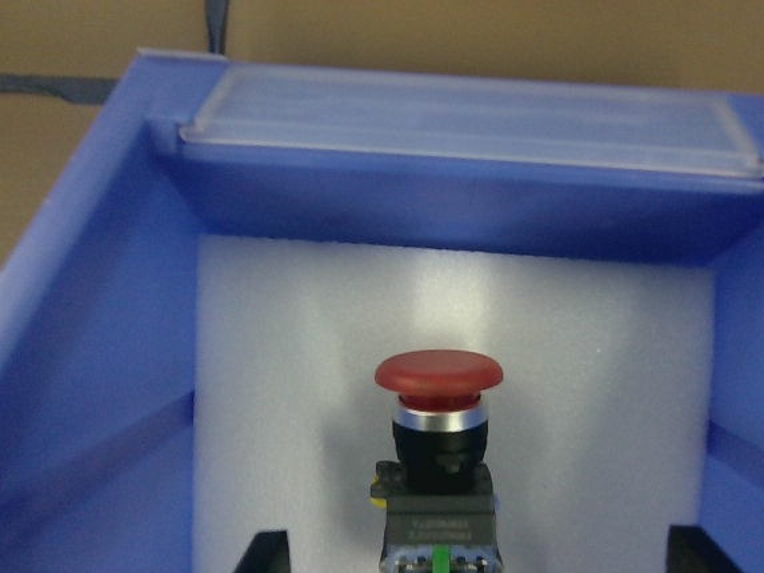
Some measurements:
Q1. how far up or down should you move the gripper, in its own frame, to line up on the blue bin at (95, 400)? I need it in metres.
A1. 0.039 meters up

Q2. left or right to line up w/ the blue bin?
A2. left

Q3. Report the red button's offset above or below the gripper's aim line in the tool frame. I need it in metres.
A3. 0.037 meters up

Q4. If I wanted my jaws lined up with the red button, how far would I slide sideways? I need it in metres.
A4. 0.009 meters to the left

